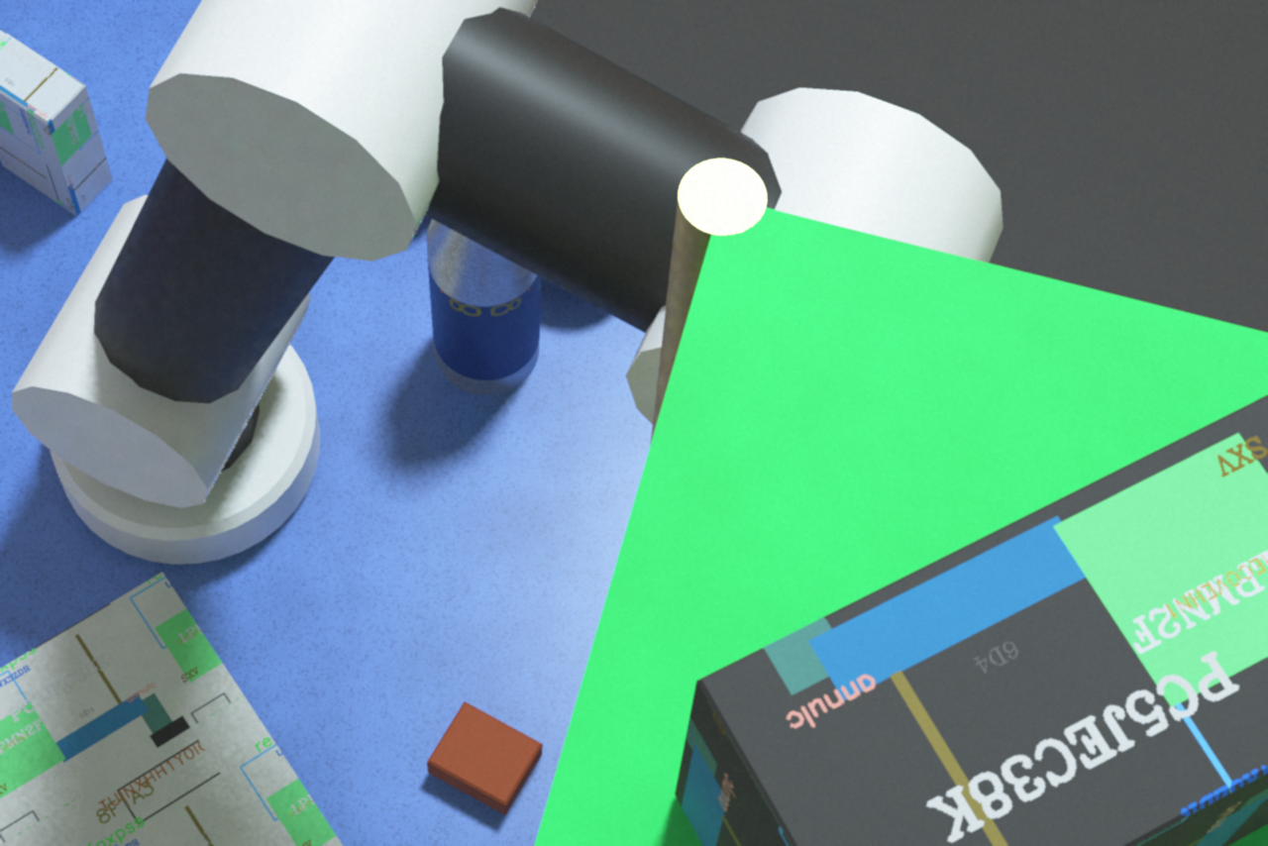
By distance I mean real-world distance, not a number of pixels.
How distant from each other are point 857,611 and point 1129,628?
0.05 m

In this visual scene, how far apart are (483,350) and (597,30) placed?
117.8cm

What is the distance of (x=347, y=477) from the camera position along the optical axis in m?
1.11

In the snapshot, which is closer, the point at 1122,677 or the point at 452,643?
the point at 1122,677

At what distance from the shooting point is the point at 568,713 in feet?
3.49

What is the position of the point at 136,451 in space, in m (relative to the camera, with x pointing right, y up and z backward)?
(-0.202, -0.011, -0.996)

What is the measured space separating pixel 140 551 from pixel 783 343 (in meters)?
0.58

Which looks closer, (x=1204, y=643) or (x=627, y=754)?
(x=1204, y=643)

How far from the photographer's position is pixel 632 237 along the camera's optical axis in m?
0.73

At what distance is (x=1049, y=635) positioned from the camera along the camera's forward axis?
1.479 feet

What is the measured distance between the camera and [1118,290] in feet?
6.98

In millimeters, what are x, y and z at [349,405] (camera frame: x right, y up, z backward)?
(-130, 8, -1124)

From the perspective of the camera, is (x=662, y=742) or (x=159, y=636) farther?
(x=159, y=636)

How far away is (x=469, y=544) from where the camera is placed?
3.599ft

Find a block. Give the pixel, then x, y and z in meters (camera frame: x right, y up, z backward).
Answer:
[484,758], at (-0.063, -0.141, -1.037)

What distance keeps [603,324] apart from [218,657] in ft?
0.79

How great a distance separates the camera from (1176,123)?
7.230ft

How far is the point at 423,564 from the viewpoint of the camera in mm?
1092
